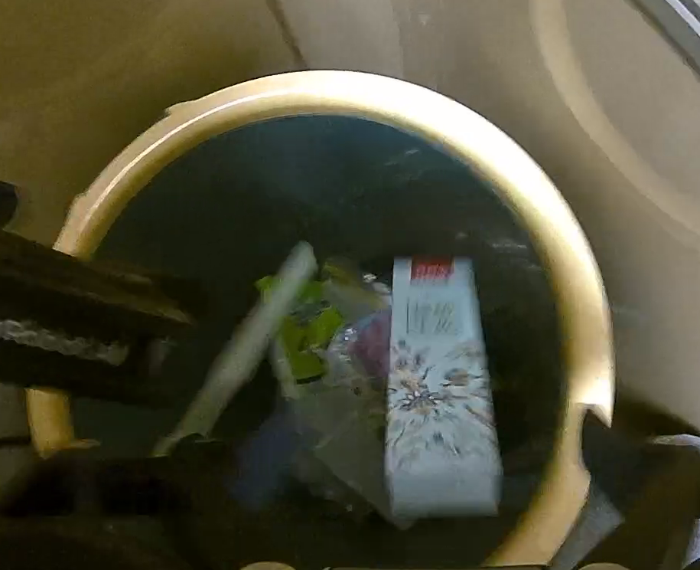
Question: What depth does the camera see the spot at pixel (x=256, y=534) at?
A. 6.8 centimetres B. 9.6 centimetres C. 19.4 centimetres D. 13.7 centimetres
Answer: A

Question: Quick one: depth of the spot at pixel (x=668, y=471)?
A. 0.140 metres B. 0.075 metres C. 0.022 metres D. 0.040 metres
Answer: B

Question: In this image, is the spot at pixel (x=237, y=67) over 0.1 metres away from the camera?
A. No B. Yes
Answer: B

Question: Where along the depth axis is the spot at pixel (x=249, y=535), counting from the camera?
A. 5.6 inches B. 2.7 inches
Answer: B

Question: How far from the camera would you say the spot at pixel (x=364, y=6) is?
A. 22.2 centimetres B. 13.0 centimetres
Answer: A

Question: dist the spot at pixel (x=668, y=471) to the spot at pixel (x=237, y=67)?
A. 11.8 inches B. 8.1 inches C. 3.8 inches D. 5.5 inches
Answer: B

